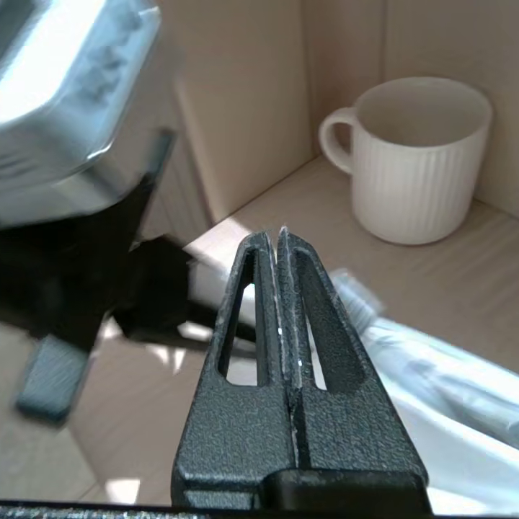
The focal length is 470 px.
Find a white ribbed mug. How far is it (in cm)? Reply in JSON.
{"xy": [419, 120], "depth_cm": 35.0}
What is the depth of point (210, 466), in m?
0.069
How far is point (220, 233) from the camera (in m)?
0.408
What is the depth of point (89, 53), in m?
0.074
